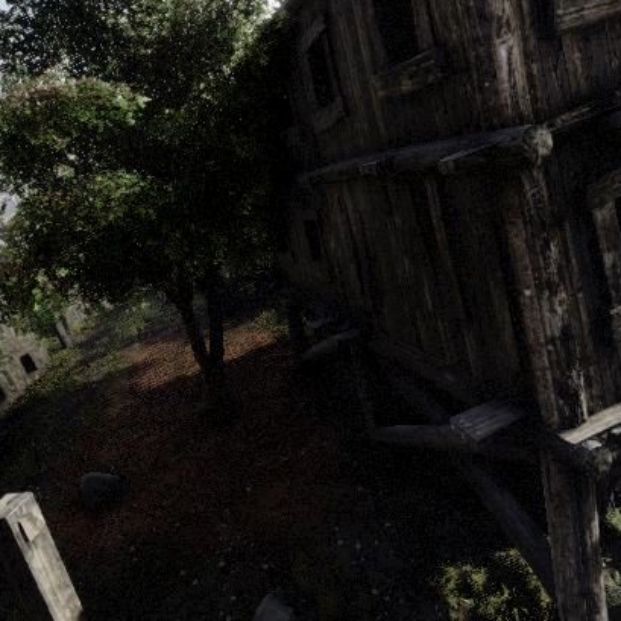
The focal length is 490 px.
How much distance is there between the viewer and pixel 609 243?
4.89 meters

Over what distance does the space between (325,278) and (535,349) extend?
5252mm

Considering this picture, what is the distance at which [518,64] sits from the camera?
168 inches

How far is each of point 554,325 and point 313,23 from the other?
205 inches

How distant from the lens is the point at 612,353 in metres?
5.17

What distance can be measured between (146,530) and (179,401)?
17.2ft

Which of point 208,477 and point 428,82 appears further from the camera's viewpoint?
point 208,477

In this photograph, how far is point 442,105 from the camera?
198 inches

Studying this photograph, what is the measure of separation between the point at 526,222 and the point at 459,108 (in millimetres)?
1273

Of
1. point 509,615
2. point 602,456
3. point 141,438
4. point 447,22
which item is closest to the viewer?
point 447,22

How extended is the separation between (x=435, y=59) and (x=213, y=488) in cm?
961

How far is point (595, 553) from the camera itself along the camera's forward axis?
5442mm

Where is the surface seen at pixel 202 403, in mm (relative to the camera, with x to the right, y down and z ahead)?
(-3385, 2827, 14823)

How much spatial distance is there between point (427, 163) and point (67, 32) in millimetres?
7473

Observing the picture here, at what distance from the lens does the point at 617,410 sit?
5.17 m

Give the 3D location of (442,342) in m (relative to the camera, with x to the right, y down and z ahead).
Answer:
(1.64, 0.39, 6.57)

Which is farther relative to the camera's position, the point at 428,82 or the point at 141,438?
the point at 141,438

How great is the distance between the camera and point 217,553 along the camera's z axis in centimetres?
932

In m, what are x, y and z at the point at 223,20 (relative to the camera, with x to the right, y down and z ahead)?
(-1.57, -5.22, 8.29)

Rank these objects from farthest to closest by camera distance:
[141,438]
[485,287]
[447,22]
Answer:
1. [141,438]
2. [485,287]
3. [447,22]

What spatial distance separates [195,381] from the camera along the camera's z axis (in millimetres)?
16181

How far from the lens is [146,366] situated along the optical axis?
60.0 ft

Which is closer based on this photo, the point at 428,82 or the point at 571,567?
the point at 428,82
